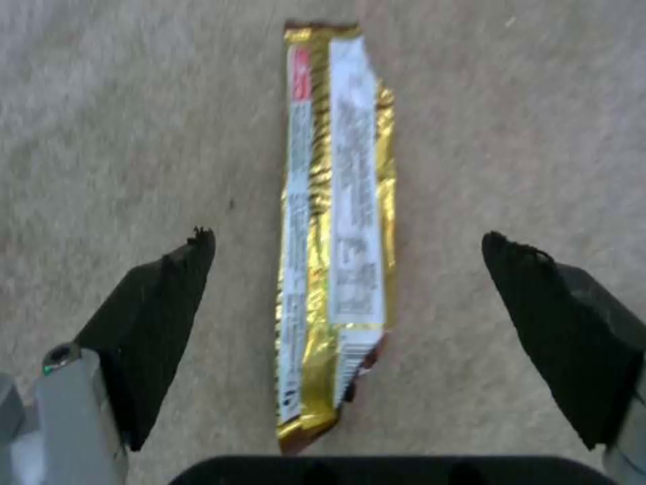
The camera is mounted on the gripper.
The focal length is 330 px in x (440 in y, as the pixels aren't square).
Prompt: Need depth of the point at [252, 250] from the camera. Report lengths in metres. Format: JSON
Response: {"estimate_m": 0.201}

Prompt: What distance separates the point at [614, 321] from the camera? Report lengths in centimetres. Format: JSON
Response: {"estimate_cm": 7.6}

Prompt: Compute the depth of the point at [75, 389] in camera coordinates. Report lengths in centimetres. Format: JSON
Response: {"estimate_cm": 6.2}

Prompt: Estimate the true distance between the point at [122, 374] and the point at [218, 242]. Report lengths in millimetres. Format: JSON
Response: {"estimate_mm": 134}

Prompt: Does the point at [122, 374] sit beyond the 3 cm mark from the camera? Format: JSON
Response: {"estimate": true}

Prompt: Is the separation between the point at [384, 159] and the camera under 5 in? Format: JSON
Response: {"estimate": false}

